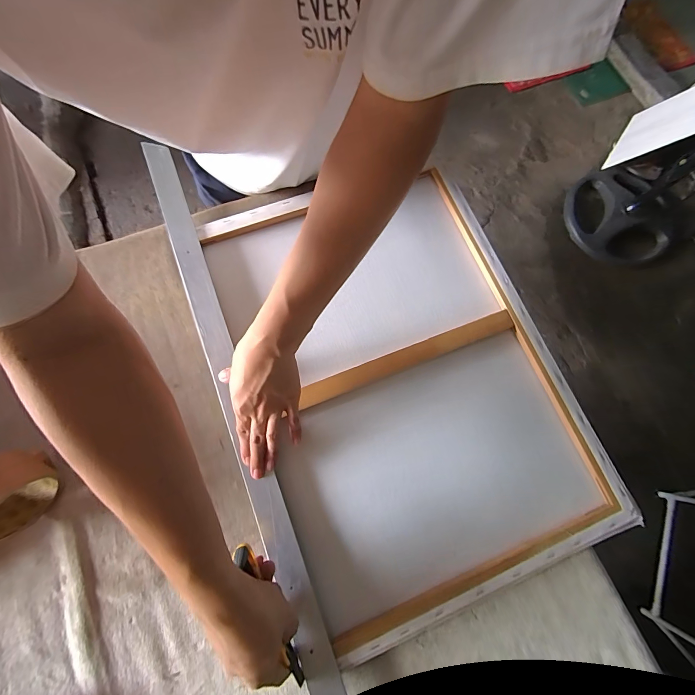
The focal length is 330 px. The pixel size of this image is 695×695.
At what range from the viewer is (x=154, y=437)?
0.255 m

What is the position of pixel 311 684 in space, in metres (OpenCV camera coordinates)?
(-0.040, 0.372, 0.365)

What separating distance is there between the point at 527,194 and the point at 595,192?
11.66 inches

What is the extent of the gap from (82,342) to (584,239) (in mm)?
1723

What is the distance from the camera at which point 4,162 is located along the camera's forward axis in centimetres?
17.9

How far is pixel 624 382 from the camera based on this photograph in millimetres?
1286

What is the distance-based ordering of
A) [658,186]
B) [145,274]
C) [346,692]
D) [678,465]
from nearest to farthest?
[346,692], [145,274], [678,465], [658,186]

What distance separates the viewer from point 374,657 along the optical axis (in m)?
0.389

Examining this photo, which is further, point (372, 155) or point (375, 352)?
point (375, 352)

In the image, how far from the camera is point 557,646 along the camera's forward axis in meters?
0.401

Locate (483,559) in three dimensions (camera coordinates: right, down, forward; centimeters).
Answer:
(16.6, 26.0, 40.6)

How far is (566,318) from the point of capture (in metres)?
1.366

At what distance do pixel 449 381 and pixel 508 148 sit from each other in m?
1.585

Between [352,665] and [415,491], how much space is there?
7.88 inches

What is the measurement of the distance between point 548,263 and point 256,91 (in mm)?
1499

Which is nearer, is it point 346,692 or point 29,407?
point 29,407

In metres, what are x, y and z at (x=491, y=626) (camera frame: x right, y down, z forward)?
(0.177, 0.342, 0.406)

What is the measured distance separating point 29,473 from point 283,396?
30.8 cm

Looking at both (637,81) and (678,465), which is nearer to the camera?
(678,465)

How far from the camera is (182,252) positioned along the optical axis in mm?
485

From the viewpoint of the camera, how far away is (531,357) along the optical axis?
478 mm

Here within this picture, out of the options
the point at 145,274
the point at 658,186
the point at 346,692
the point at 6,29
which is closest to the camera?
the point at 6,29

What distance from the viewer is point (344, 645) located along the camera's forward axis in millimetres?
378
